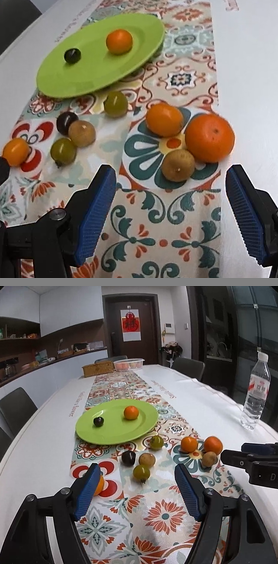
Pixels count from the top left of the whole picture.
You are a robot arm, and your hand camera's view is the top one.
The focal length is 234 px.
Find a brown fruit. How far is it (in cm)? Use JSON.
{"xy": [178, 165], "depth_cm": 17.2}
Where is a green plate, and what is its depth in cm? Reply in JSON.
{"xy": [92, 72], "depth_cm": 32.3}
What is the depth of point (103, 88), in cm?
29.6
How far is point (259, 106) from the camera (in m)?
0.223
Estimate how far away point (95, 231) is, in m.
0.078
